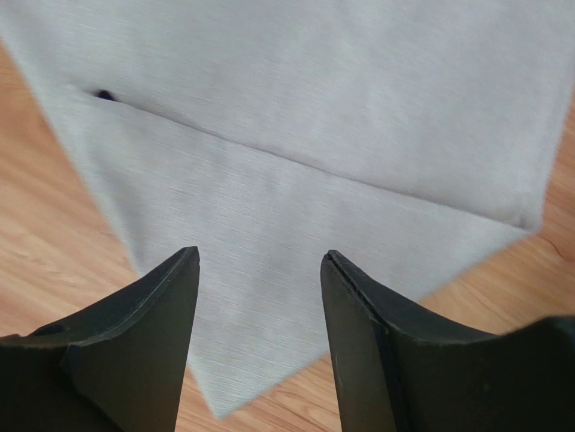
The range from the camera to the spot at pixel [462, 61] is 25.7 centimetres.
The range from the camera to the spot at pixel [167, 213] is 24.7 centimetres.
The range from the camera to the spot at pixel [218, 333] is 25.4 centimetres.
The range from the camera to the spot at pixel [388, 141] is 25.6 centimetres.
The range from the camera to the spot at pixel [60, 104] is 23.7 centimetres.
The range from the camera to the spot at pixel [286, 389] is 26.0 centimetres.
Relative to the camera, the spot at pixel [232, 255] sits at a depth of 25.2 centimetres.
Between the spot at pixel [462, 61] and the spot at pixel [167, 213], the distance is 21.6 centimetres.
